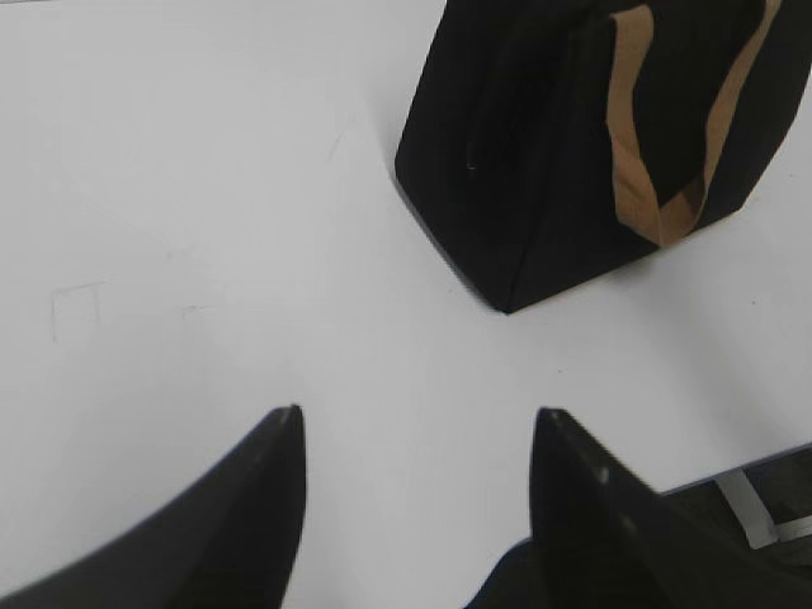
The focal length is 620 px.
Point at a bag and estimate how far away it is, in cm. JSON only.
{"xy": [533, 165], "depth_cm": 34.0}
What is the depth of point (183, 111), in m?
0.53
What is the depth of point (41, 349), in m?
0.38
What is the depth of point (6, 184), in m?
0.46
